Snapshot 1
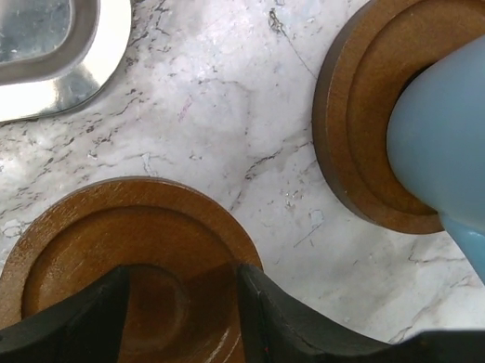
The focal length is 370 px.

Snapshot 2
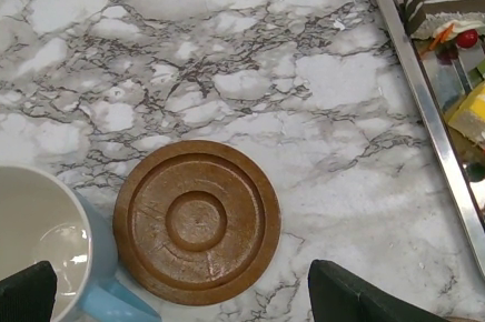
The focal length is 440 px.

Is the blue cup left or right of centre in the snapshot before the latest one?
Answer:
right
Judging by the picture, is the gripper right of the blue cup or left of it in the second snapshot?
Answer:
right
